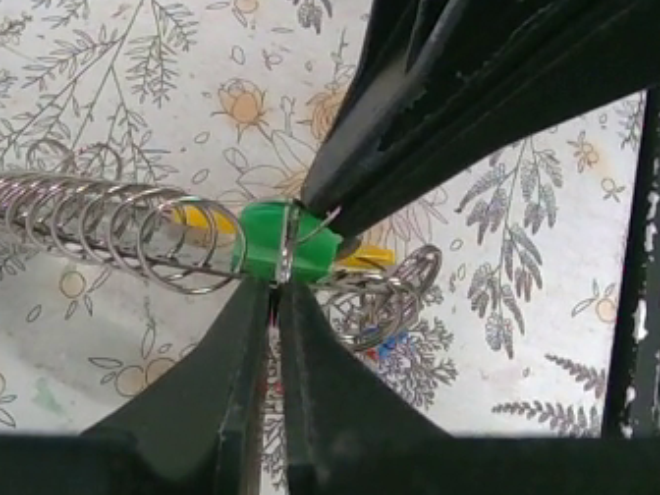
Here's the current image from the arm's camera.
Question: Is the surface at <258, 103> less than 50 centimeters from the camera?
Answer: yep

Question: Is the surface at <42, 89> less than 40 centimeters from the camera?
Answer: yep

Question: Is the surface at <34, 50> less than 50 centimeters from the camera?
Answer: yep

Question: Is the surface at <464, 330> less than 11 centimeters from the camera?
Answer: nope

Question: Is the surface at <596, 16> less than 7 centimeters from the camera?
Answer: nope

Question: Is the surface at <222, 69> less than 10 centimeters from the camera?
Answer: nope

